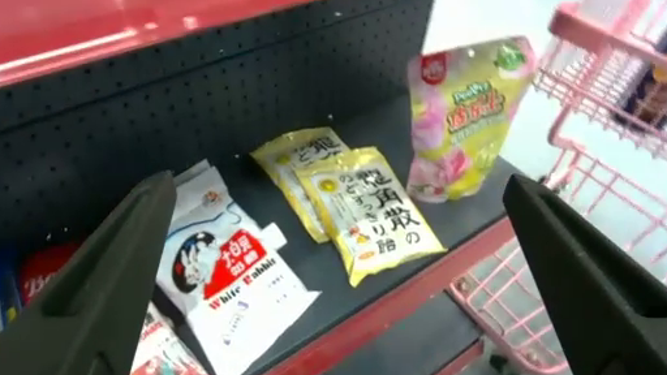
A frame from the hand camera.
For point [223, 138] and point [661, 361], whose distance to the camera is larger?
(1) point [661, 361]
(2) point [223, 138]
2
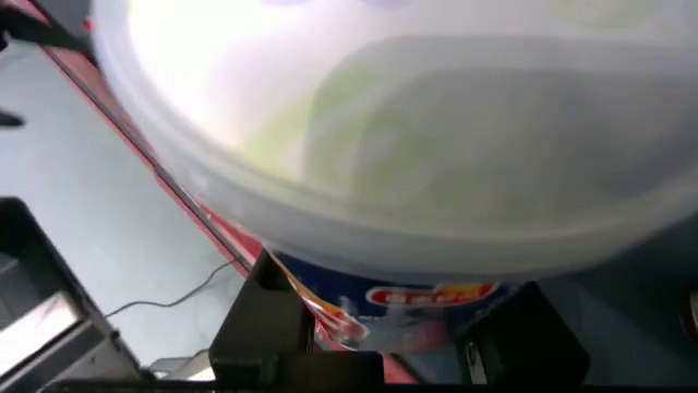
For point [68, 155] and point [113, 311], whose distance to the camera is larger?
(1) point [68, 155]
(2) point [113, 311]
1
